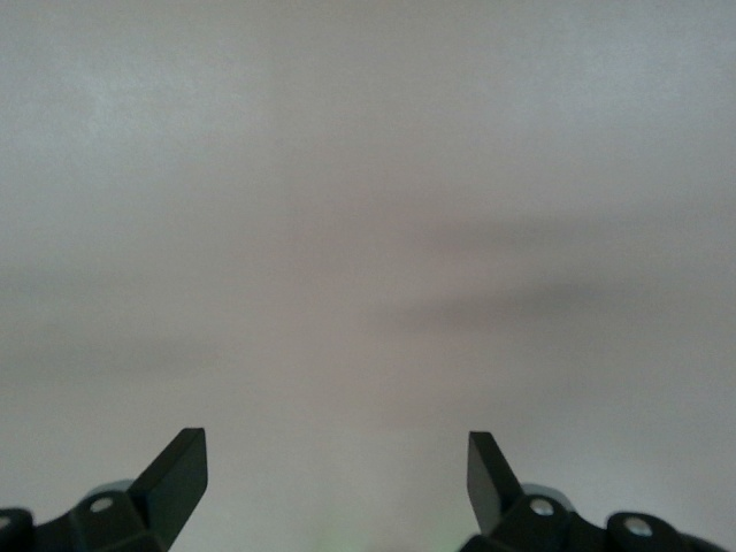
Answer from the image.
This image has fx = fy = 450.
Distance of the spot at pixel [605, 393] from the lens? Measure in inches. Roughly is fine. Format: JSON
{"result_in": 22}
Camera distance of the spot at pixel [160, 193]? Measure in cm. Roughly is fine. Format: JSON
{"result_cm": 46}
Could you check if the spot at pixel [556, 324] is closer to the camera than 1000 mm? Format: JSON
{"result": true}
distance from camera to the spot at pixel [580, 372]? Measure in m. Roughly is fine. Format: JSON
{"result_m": 0.54}
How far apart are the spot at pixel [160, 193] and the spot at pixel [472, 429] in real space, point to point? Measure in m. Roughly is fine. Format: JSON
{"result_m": 0.45}
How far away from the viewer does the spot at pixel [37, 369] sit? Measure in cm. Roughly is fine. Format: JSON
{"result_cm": 50}
